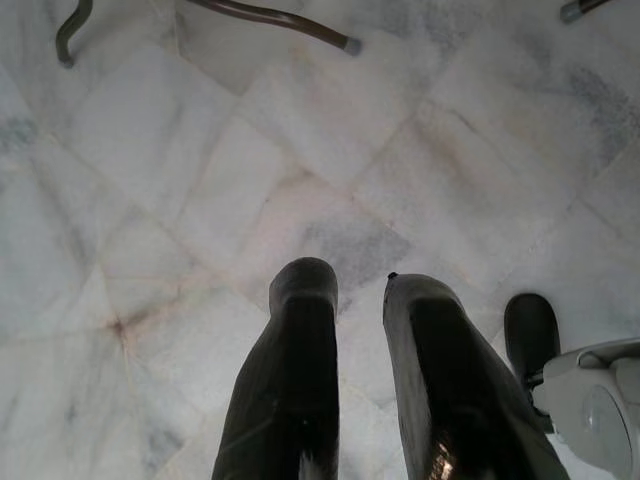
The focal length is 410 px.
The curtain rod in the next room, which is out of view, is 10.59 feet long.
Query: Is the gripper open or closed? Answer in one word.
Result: Open
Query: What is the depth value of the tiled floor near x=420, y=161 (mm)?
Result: Close to 677 millimetres.
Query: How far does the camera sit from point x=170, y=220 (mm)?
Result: Close to 803 millimetres.
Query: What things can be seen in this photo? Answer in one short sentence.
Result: There are two dark gripper fingers, a marble-like tiled floor, some curved brown legs with grey tips, and a pale object beside a dark rounded piece at the lower right.
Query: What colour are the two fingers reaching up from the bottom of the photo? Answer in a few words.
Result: Black or very dark grey
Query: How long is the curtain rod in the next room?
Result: The curtain rod is 10.59 feet long.
